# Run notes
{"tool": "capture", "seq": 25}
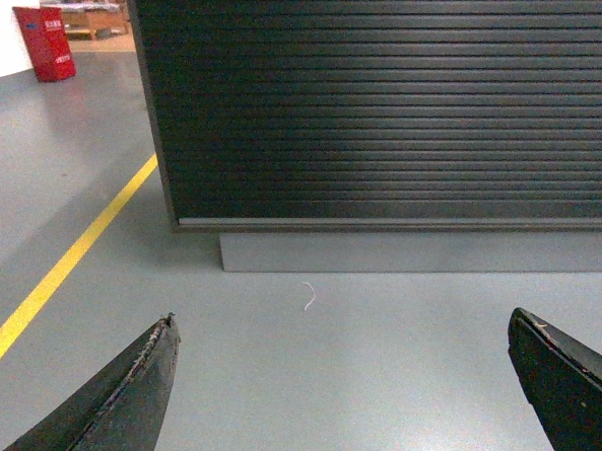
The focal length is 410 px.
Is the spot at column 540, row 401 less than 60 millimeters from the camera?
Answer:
No
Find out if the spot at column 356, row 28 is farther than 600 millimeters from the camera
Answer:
Yes
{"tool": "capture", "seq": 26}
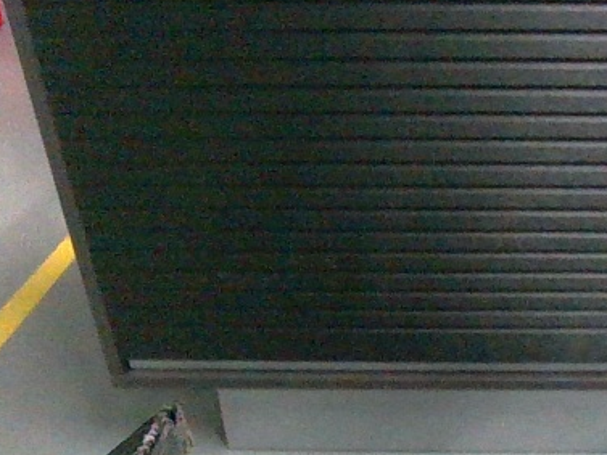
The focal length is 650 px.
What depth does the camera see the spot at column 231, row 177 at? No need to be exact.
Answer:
I'd say 599 millimeters.
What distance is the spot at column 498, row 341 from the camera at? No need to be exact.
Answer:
640 millimeters or so.
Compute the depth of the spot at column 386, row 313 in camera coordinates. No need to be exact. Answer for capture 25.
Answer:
About 885 millimeters.
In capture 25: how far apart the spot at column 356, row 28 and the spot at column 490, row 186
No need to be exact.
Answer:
About 430 millimeters, straight-line.
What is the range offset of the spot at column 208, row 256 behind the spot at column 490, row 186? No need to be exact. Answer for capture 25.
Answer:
It's 219 millimeters deeper.
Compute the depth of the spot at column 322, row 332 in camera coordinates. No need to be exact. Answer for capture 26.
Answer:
It's 662 millimeters away.
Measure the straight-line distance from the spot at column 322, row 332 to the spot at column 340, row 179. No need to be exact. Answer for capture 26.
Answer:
The distance is about 169 millimeters.
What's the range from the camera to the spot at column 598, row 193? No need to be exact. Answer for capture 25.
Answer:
The spot at column 598, row 193 sits about 859 millimeters away.
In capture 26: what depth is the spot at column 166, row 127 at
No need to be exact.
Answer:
I'd estimate 588 millimeters.
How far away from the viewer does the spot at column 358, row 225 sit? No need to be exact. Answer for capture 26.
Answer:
Somewhere near 604 millimeters.
